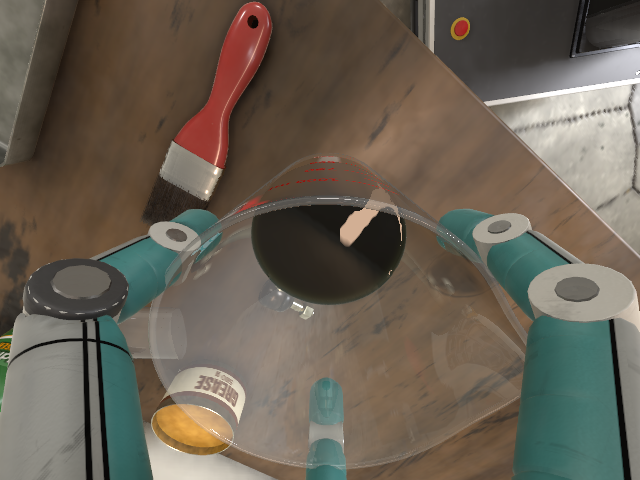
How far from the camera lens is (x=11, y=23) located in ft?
0.781

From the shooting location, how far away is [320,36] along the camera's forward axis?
235 millimetres

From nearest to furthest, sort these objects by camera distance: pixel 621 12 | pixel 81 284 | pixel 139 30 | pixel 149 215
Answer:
pixel 81 284 < pixel 139 30 < pixel 149 215 < pixel 621 12

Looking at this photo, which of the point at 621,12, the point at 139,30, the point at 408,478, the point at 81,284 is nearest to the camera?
the point at 81,284

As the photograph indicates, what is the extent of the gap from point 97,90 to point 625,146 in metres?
1.571

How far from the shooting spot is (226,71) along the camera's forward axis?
0.773ft

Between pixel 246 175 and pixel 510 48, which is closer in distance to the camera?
pixel 246 175

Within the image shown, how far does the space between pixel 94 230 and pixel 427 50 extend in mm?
373

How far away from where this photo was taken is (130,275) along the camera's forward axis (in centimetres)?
7.4

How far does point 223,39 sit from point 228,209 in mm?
148

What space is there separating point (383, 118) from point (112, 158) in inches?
10.32

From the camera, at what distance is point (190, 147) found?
0.859 ft

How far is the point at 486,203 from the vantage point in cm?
28.9

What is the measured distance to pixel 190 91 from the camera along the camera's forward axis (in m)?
0.256

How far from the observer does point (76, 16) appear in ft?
0.774

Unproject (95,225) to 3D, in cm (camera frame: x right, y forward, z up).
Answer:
(-24.4, 31.6, 1.6)

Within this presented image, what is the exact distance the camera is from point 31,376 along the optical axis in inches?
1.92

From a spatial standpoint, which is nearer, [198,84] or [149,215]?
[198,84]

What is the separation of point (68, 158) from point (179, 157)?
0.121 m

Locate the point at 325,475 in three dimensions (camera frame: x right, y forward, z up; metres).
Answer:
(0.002, 0.119, -0.096)

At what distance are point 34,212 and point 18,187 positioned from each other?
2.8 centimetres

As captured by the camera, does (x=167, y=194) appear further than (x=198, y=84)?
Yes

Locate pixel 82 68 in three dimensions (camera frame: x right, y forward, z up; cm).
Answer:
(-20.6, 25.2, 14.8)
